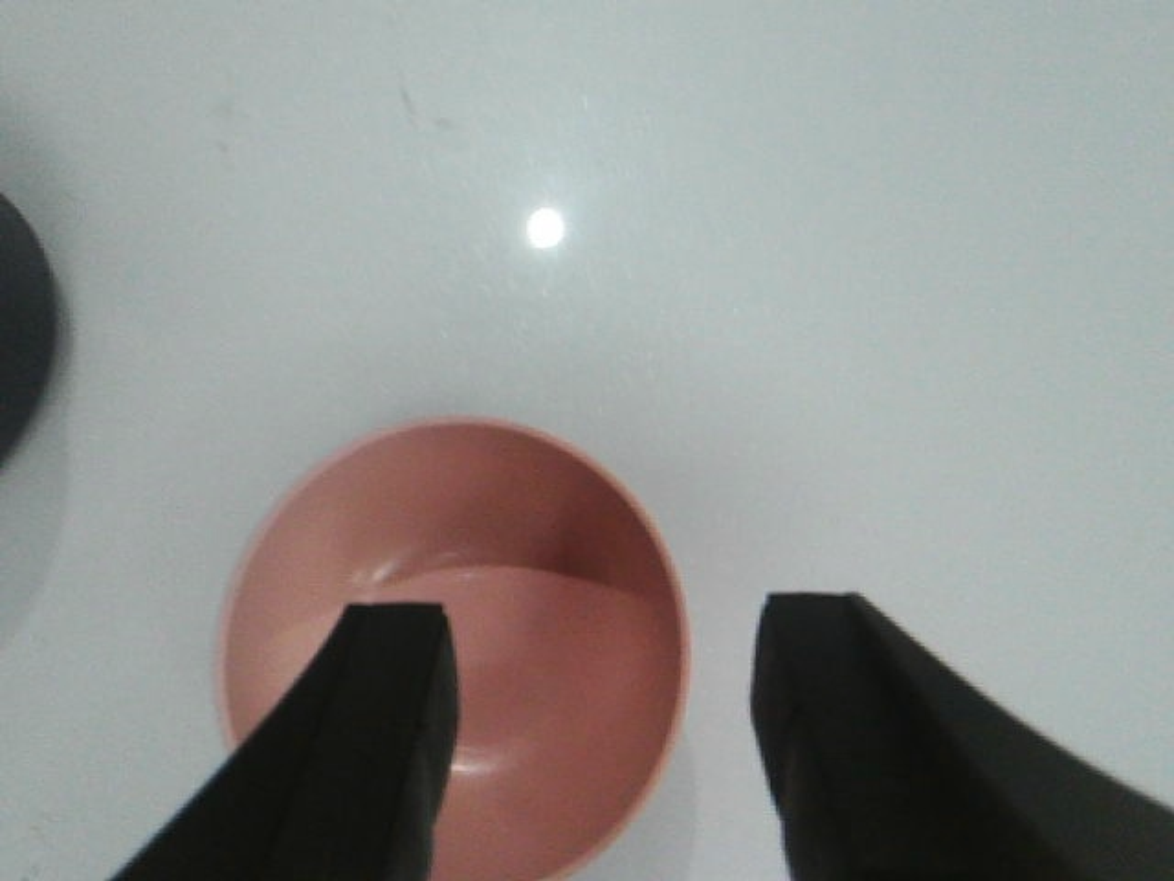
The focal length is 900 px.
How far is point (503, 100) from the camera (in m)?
0.370
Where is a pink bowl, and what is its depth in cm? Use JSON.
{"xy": [483, 518], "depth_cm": 29.5}
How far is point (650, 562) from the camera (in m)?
0.261
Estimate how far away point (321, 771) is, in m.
0.078
